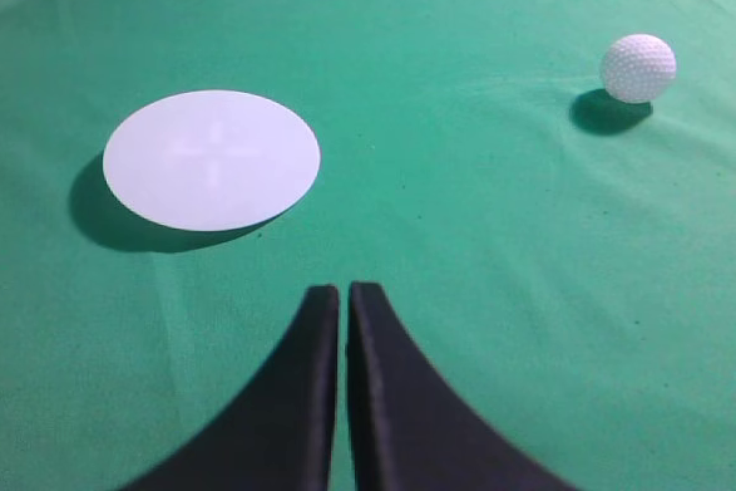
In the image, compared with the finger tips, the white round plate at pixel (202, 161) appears higher.
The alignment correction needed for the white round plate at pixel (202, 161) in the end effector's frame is 7.8cm to the left and 4.7cm down.
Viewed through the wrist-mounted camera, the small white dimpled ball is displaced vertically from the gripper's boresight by 0.2cm up.
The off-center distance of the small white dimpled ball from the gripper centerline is 16.5cm to the right.
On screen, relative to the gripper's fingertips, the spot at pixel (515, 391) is lower.
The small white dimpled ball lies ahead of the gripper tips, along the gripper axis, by 24.1cm.
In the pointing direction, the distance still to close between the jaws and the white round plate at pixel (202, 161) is 22.3cm.
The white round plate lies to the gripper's left.
